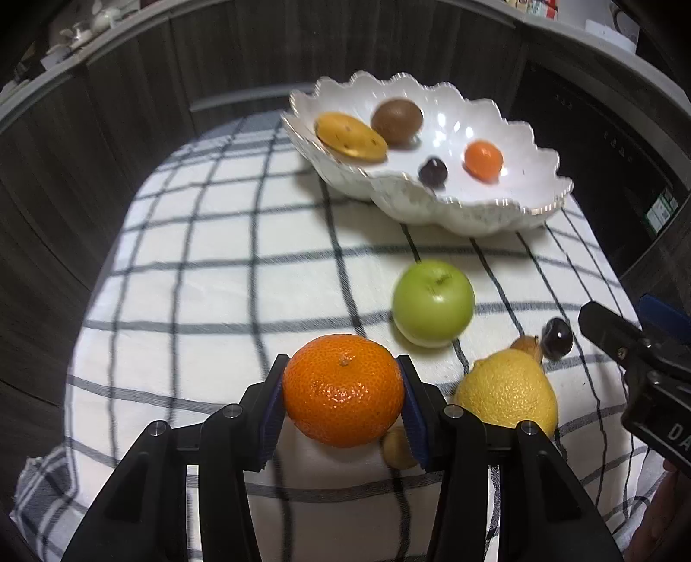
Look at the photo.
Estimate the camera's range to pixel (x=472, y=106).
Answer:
25.8 centimeters
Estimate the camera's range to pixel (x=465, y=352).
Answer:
15.5 centimeters
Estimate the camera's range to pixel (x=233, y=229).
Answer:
20.2 centimeters
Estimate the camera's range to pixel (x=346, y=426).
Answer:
8.2 centimeters
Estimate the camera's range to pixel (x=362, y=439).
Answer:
8.6 centimeters
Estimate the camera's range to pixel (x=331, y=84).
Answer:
24.2 centimeters
